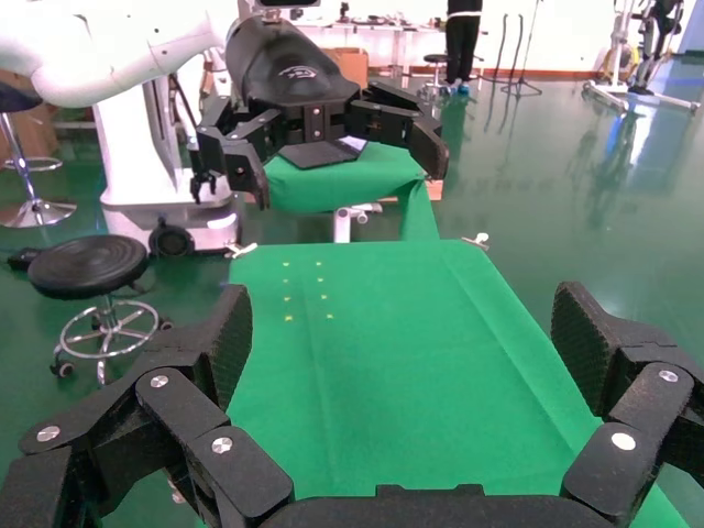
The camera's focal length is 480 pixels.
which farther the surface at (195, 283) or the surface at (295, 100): The surface at (195, 283)
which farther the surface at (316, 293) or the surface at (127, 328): The surface at (127, 328)
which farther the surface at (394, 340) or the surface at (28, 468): The surface at (394, 340)
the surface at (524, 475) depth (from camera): 554 millimeters
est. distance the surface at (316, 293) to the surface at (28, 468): 807 millimeters
